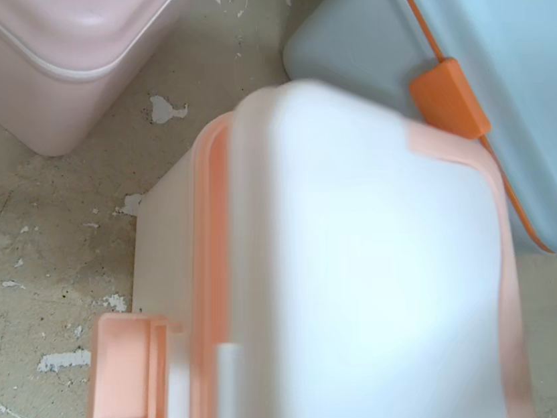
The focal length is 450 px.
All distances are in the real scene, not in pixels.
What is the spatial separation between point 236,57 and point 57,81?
21.5cm

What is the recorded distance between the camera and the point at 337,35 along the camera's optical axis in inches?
12.79

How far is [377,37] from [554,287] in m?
0.360

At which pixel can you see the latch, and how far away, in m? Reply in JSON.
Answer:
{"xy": [128, 384], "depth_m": 0.161}

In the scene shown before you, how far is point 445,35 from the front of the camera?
27.8cm

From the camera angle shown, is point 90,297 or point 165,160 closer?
point 90,297

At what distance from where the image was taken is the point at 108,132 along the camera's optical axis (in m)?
0.301

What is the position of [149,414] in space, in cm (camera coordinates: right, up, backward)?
(-4.9, -7.2, -16.4)

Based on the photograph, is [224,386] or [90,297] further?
[90,297]

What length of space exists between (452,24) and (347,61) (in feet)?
0.245

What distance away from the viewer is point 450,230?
0.213 m

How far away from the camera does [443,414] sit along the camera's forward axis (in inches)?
7.48

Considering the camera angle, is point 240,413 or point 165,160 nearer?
point 240,413

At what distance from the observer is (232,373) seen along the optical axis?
159 mm

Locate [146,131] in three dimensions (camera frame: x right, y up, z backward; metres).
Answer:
(-0.098, 0.053, -0.317)

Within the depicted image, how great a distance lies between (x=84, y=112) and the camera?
0.713 feet

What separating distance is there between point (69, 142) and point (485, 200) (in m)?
0.228

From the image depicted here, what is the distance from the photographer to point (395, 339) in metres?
0.180
